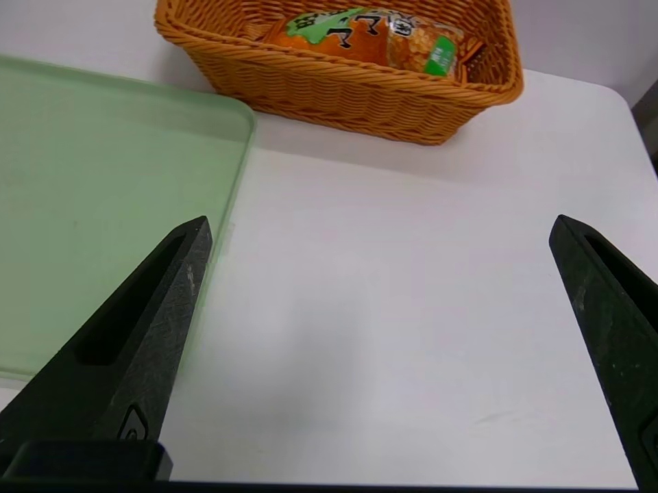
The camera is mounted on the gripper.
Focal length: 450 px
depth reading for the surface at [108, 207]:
33.8 centimetres.
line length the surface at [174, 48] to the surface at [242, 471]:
40.1 centimetres.
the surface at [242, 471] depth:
25.3 centimetres.
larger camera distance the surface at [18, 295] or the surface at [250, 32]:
The surface at [250, 32].
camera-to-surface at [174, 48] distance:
45.4 centimetres.
